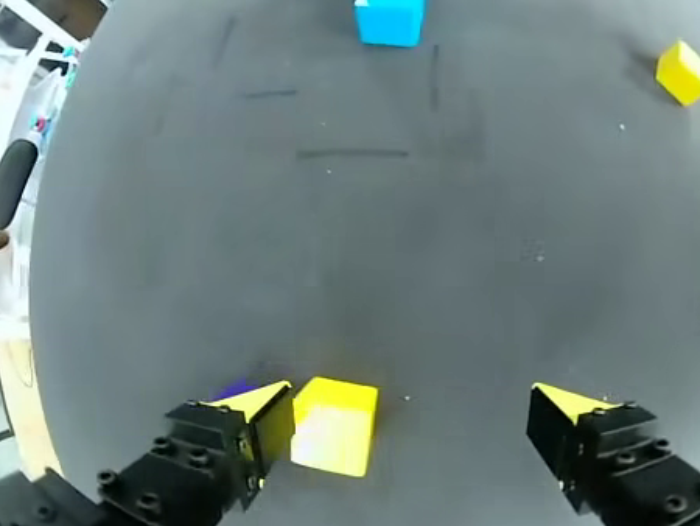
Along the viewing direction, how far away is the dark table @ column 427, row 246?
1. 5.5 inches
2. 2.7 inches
1
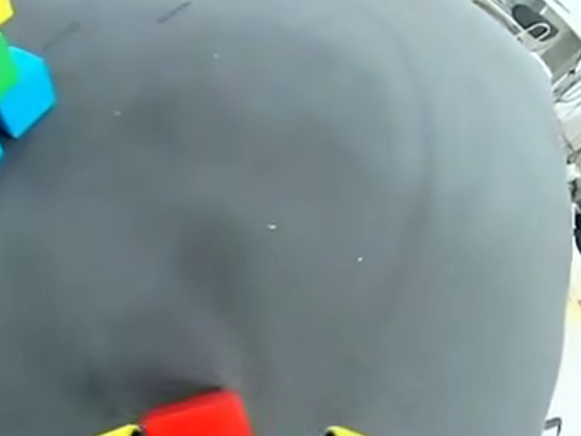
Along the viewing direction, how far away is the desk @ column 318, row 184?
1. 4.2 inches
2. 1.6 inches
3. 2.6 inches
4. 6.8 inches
4
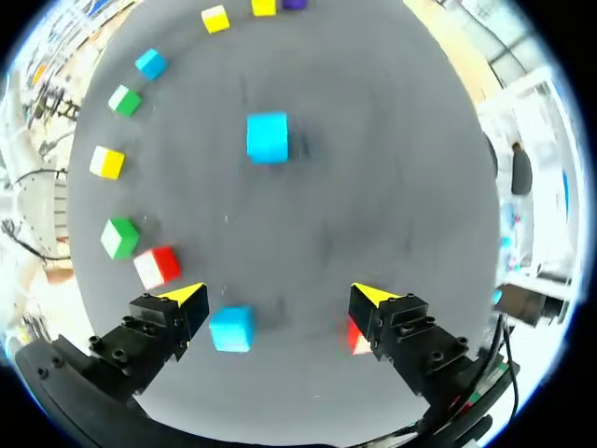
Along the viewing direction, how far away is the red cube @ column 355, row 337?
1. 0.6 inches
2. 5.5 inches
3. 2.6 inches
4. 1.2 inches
2
